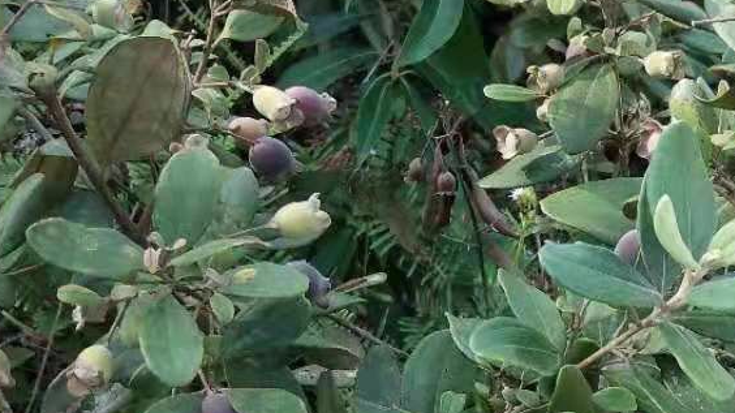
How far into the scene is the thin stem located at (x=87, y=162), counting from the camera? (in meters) 0.528 meters.
